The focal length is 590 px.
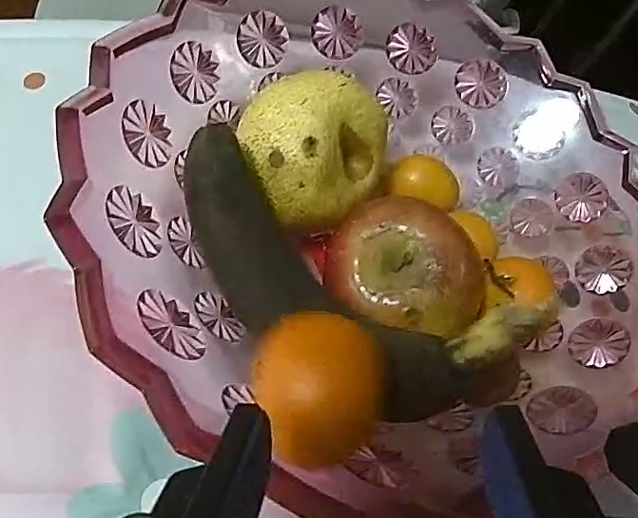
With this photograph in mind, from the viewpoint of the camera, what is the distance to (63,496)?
0.634 ft

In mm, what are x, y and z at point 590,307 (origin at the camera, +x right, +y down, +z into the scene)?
(129, 23, 257)

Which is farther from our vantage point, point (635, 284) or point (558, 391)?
point (635, 284)

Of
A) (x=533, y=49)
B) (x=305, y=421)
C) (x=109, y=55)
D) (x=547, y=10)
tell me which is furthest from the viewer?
(x=547, y=10)

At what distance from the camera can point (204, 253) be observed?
0.733 feet

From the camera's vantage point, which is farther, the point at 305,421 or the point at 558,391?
the point at 558,391

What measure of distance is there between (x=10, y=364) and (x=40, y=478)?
0.05 m

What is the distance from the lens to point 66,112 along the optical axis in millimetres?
191

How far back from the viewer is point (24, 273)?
231 mm

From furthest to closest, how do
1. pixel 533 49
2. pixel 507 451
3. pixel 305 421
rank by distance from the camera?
pixel 533 49 → pixel 305 421 → pixel 507 451

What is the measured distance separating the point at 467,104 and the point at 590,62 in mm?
523

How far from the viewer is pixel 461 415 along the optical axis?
22.1 cm

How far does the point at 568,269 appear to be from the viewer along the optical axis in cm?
27.4

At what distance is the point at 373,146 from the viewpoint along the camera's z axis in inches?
9.80

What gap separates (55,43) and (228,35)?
0.12 metres

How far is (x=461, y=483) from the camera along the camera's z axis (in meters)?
0.18

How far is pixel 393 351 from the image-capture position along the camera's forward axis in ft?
0.59

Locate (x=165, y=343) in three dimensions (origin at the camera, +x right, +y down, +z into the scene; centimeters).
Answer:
(-4.9, 2.7, 18.2)

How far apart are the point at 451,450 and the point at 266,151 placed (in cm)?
13.3

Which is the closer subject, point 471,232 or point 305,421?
point 305,421

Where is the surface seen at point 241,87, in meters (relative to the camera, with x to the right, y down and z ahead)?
(-0.038, -0.082, 0.272)

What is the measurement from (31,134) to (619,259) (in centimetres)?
29.9

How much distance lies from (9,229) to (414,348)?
0.604ft
